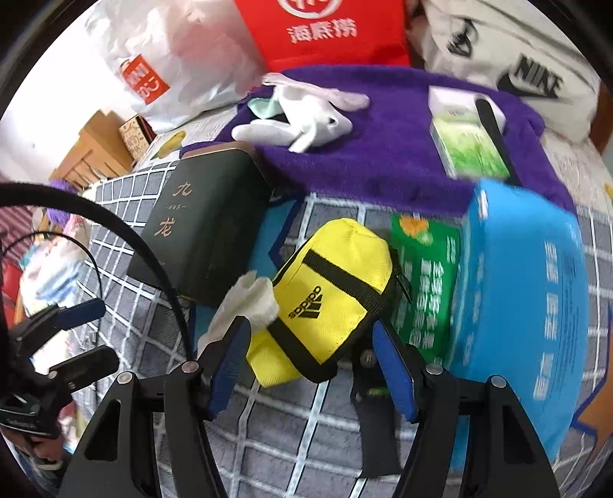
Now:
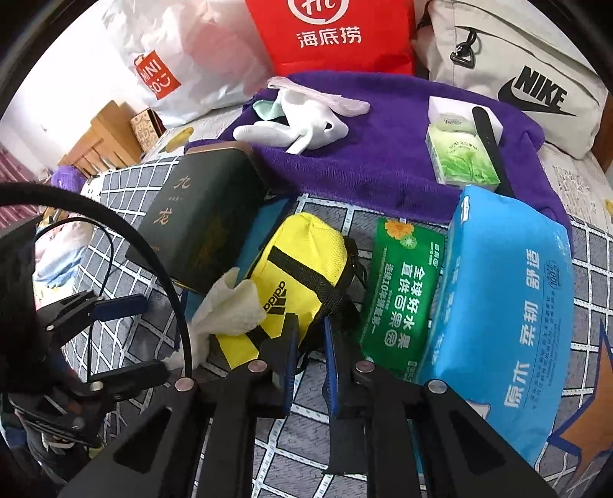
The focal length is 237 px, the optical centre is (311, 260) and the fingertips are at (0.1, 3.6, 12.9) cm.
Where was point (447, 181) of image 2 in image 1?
[459, 174]
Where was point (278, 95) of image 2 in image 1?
[275, 92]
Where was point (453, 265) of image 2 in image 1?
[474, 261]
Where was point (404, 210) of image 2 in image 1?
[417, 205]
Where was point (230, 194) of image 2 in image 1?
[236, 198]
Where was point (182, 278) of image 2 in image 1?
[193, 290]
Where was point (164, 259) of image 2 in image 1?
[172, 271]
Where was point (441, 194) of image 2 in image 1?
[454, 187]
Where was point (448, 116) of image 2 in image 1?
[451, 107]
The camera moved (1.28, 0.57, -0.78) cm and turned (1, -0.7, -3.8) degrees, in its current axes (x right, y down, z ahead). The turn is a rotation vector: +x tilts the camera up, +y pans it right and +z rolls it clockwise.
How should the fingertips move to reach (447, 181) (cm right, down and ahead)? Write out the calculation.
In image 1: (459, 174)
Lens distortion: too large to triangulate
Estimated depth ≈ 15.7 cm
Right of the camera ≈ 10.8 cm
Down from the camera ≈ -6.3 cm
From the fingertips = (right, down, depth) - fingertips = (10.8, -6.3, 15.7) - (0.1, 3.6, 12.9) = (10.7, -9.9, 2.8) cm
Would closing now pinch that exact spot? no
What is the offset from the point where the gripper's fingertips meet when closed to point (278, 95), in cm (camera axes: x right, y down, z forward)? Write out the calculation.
In image 1: (275, 92)
Lens distortion: too large to triangulate
Estimated depth ≈ 21.6 cm
Right of the camera ≈ -3.7 cm
Down from the camera ≈ -18.5 cm
From the fingertips = (right, down, depth) - fingertips = (-3.7, -18.5, 21.6) - (0.1, 3.6, 12.9) = (-3.8, -22.1, 8.7) cm
Would closing now pinch that exact spot? no
